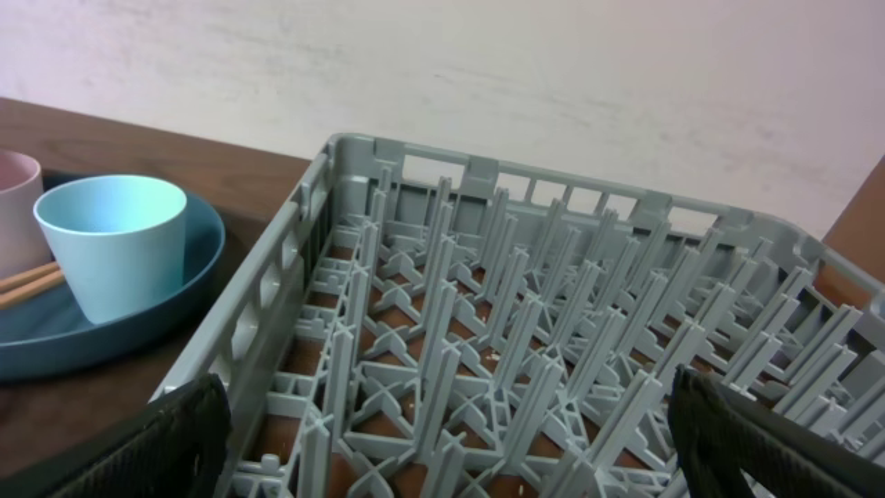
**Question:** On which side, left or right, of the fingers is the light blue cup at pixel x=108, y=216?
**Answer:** Left, as far as I can tell.

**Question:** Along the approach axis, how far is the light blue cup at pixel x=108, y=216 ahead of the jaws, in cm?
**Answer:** That'd be 20.0 cm.

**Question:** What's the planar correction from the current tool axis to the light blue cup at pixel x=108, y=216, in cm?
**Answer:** Move the gripper 21.8 cm to the left and 3.2 cm down.

